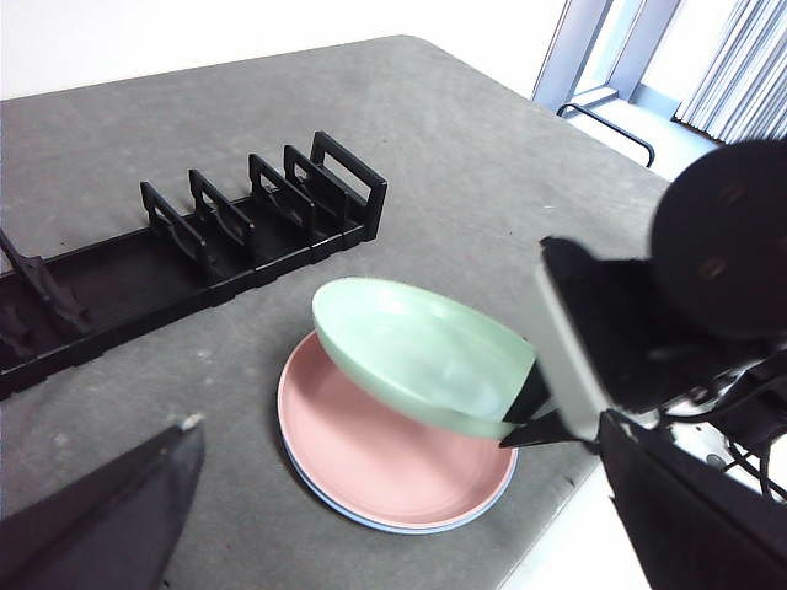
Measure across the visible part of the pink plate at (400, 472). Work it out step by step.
Actual size: about 18.1 cm
Edge pixels: (278, 391), (482, 510)
Size in pixels = sqrt((482 - 278)^2 + (510 - 391)^2) = 236 px
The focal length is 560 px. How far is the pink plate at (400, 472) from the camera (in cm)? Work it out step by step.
Depth = focal length * actual size / size in pixels = 560 * 18.1 / 236 = 42.9 cm
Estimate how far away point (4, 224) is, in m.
0.551
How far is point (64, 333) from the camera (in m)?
0.454
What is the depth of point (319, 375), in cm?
48.5
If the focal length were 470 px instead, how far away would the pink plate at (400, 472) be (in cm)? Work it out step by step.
Depth = focal length * actual size / size in pixels = 470 * 18.1 / 236 = 36.0 cm
